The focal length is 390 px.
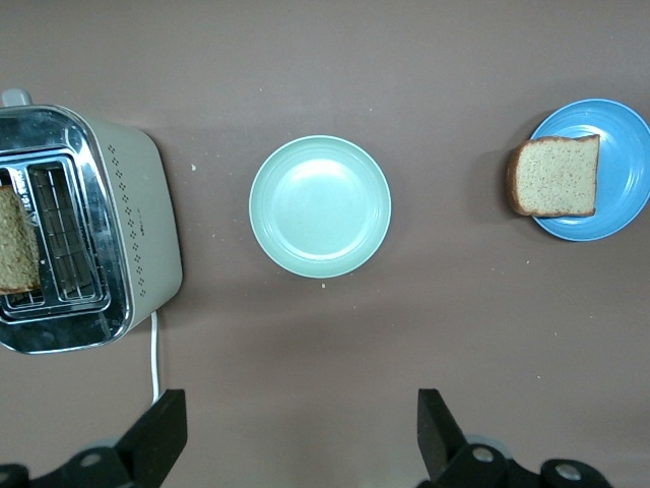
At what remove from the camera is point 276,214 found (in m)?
0.56

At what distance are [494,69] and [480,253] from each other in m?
0.26

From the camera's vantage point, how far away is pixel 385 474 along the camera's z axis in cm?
65.2

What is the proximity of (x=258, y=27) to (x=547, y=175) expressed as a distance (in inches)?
17.41

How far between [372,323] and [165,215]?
0.34m

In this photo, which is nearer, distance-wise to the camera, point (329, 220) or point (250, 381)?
point (329, 220)

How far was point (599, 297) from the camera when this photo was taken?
0.61 meters

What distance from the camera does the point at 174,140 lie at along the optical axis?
55.2cm

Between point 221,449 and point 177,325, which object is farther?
point 221,449

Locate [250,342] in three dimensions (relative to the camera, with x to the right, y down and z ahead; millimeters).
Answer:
(-120, 144, 606)

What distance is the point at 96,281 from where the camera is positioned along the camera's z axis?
0.40 m

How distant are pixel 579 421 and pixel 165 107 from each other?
0.81 meters

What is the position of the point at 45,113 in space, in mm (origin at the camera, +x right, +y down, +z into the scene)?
(-269, -128, 370)

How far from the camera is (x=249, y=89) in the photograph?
54.4 centimetres

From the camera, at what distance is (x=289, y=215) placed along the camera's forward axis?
1.861 ft

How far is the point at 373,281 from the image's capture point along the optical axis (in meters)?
0.60

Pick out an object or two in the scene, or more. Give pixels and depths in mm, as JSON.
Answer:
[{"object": "blue plate", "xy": [625, 153], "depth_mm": 566}]

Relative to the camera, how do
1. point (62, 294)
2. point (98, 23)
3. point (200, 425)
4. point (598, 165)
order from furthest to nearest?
1. point (200, 425)
2. point (598, 165)
3. point (98, 23)
4. point (62, 294)
